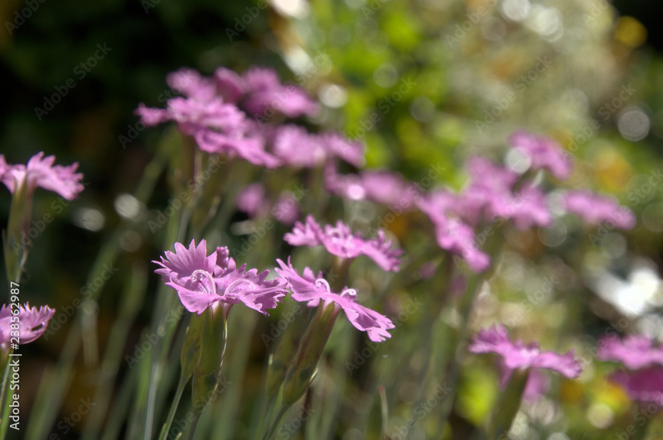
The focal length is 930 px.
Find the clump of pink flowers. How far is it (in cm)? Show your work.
Pixel: (216, 279)
Endpoints: (154, 261), (282, 297)
Size in the image = √((282 − 154)² + (297 − 261)²) = 133 px
Real size ≈ 2.6 cm
Depth = focal length × real size / size in the image = 930 × 2.6 / 133 = 18.2 cm
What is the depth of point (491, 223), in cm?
26.3
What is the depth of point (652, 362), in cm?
23.4
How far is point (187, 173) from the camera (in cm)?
22.8
